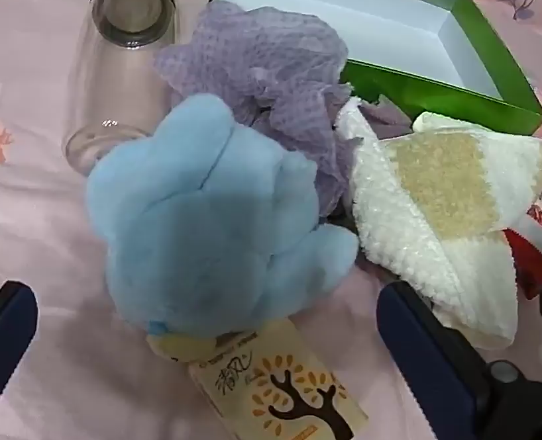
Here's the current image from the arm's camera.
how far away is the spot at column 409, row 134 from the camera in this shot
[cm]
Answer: ~21.7 centimeters
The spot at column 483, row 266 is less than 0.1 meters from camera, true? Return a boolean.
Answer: false
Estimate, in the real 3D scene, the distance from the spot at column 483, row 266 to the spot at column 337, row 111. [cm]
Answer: ~11.6 centimeters
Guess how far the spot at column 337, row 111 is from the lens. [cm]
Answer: ~19.1 centimeters
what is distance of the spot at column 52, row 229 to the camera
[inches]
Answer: ~7.7 inches
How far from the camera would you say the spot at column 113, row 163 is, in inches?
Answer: ~6.2 inches
